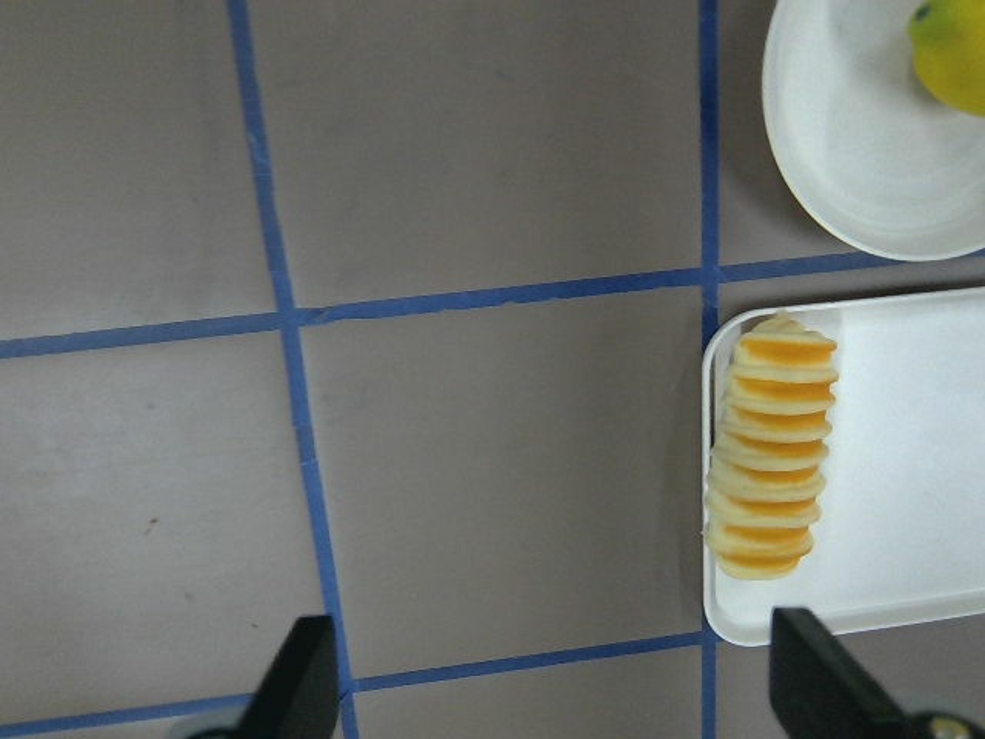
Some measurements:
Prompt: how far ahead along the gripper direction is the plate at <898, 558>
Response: For the fingertips to be even with the plate at <898, 558>, the arm must advance 29.6 cm.

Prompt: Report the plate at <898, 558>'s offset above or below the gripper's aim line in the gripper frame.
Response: For the arm to point straight at the plate at <898, 558>, its up/down shift in the end effector's frame is 9.8 cm down.

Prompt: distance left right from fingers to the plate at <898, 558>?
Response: The off-center distance of the plate at <898, 558> from the gripper centerline is 24.9 cm right.

